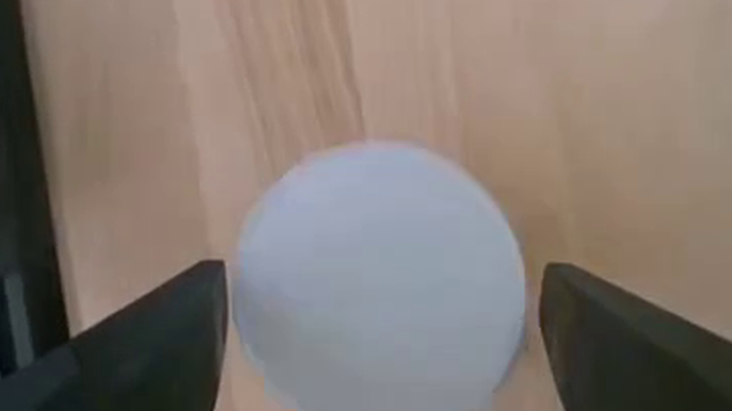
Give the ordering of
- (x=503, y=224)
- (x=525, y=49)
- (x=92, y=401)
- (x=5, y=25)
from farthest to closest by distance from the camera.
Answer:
(x=5, y=25) → (x=525, y=49) → (x=503, y=224) → (x=92, y=401)

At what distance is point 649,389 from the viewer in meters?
0.078

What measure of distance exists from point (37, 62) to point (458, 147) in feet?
0.394

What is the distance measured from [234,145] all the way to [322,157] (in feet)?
0.255

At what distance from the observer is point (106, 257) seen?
0.180 meters

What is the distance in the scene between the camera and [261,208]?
10.0cm

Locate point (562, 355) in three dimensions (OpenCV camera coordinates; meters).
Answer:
(0.030, 0.023, 0.102)

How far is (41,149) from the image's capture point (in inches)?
7.18

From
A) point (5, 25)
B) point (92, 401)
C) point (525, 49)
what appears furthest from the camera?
point (5, 25)

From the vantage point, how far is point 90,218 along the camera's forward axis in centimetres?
18.0

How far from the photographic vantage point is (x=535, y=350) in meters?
0.158

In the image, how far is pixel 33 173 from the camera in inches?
7.12

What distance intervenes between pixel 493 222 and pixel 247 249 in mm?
36

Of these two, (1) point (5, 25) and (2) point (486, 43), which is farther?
(1) point (5, 25)

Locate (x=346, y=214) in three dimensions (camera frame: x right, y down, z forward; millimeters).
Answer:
(-3, 1, 96)

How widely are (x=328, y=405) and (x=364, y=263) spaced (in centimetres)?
2.2

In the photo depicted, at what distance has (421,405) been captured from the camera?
96 millimetres

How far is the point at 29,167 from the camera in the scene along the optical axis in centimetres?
18.0

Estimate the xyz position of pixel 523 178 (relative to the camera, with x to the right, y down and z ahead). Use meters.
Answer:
(0.036, -0.006, 0.156)

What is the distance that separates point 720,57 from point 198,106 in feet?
0.406

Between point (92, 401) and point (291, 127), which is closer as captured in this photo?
point (92, 401)

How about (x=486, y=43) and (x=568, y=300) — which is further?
(x=486, y=43)

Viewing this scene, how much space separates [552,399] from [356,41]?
97 millimetres
